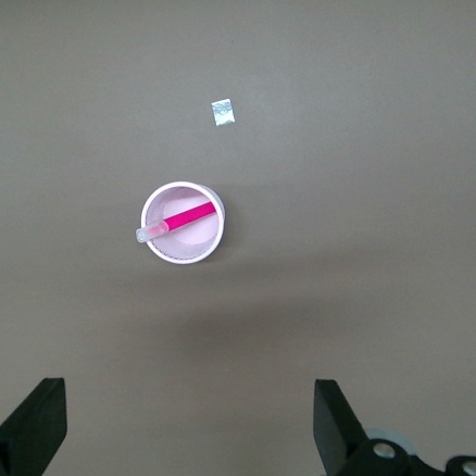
How far apart sideways are the gripper tips and the small pale scrap seen at (x=223, y=113), and in what direction? A rough figure will do. Don't use digits.

right: sixteen millimetres

from the fingertips, is the pink marker seen at (x=165, y=225) under 200 millimetres away
Yes or no?

no

In this picture, how far from the camera is the small pale scrap seen at (x=223, y=113)? A rough figure will do. Don't use digits.

five hundred twenty-four millimetres

image from the wrist: is it up or down to get on the small pale scrap seen at (x=223, y=113)

up

